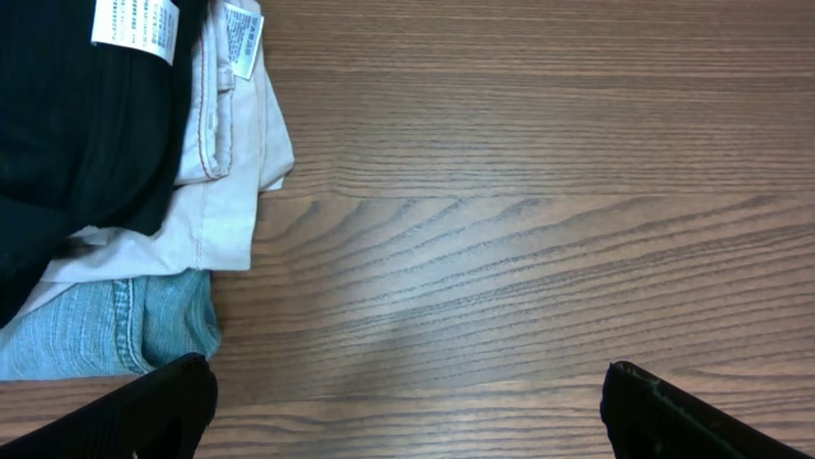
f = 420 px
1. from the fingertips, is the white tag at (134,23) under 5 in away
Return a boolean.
false
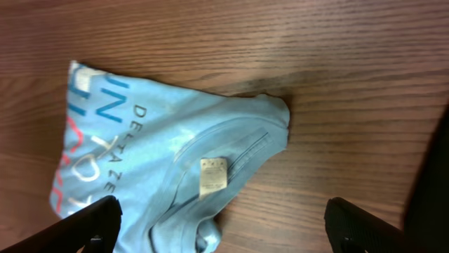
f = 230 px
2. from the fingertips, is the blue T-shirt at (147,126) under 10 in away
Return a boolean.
true
